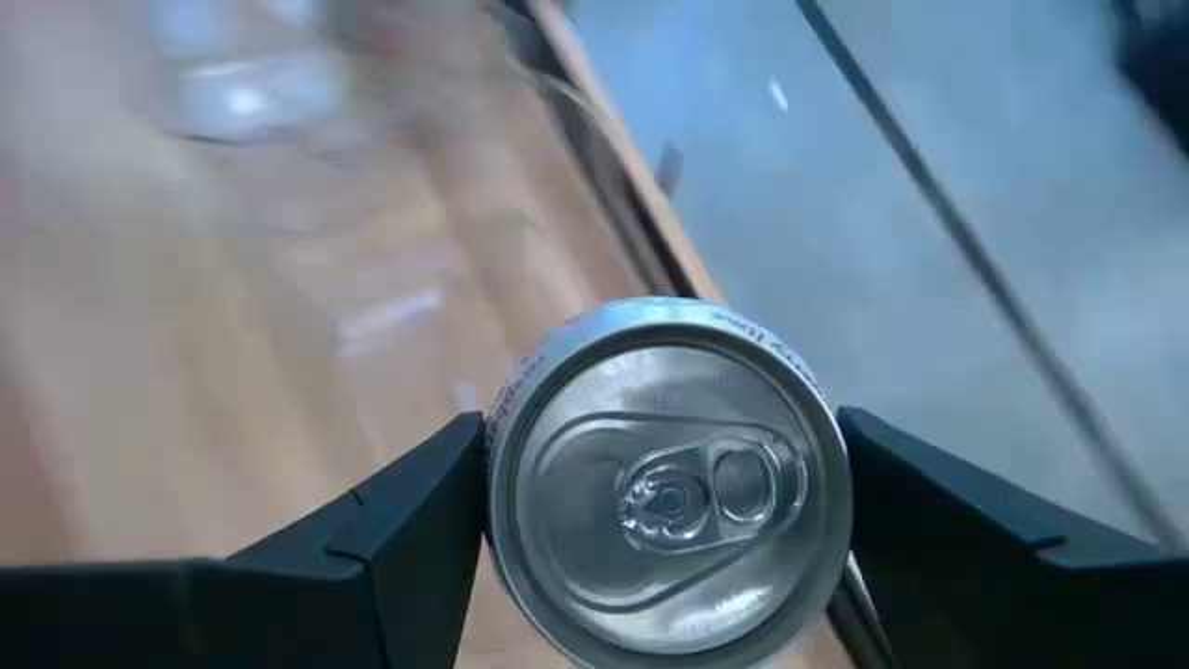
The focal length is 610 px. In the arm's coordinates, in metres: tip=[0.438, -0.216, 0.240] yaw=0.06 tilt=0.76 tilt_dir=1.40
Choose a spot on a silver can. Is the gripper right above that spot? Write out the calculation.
Silver can: pixel (667, 472)
Going straight down, the gripper lands at: (664, 438)
Offset right in the picture ≈ -0.006 m
Offset up in the picture ≈ -0.009 m
Picture right, in the arm's axes = (cos(yaw), sin(yaw)) = (cos(0.06), sin(0.06)) = (0.998, 0.060)
Picture up, in the arm's axes = (-sin(yaw), cos(yaw)) = (-0.060, 0.998)
Move = offset right × picture right + offset up × picture up = -0.006 × (0.998, 0.060) + (-0.009) × (-0.060, 0.998) = (-0.005, -0.009) m
Target = tip + move = (0.438, -0.216) + (-0.005, -0.009) = (0.433, -0.225) m
Distance to move = √((-0.005)² + (-0.009)²) = 0.010 m
Lined up (within 0.02 m)? 0.010 < 0.02, so yes
